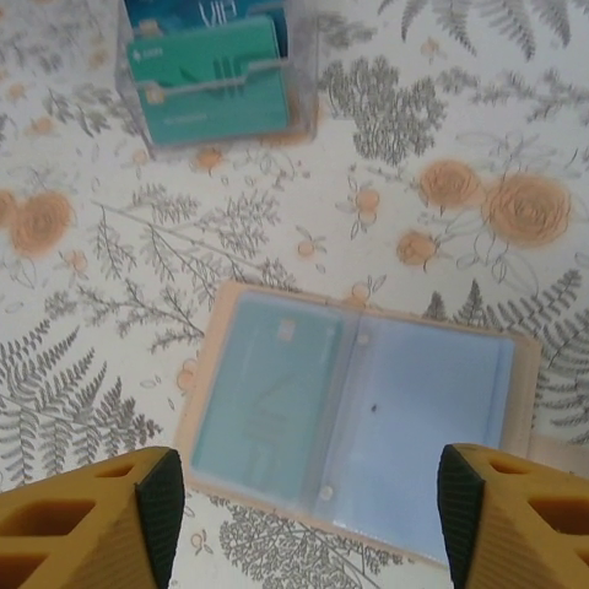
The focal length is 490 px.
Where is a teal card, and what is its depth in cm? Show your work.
Pixel: (182, 60)
Edge pixels: (140, 98), (281, 71)
Size in the image = √((281 − 140)² + (98 − 71)²) = 144 px
Real size ≈ 8.5 cm
Depth = focal length × real size ÷ size in the image = 490 × 8.5 ÷ 144 = 28.9 cm
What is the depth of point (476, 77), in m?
0.27
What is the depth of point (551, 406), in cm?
21.0
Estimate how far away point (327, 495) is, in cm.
21.7
